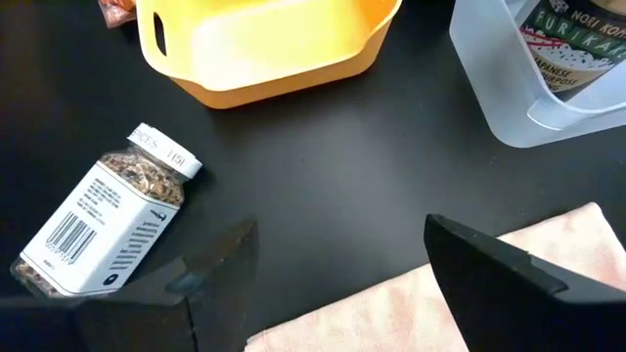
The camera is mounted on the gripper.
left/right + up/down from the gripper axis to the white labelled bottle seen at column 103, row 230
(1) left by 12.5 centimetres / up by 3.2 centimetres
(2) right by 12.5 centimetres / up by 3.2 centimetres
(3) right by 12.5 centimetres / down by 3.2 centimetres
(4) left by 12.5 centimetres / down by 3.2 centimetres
4
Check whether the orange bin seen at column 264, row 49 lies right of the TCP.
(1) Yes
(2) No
2
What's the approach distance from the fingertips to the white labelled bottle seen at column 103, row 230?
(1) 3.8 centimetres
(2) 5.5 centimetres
2
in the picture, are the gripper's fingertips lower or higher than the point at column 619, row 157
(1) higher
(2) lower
2
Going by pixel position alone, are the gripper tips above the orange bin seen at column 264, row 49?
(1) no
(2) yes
1
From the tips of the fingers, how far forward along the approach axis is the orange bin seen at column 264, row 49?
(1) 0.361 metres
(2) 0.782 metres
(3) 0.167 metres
3
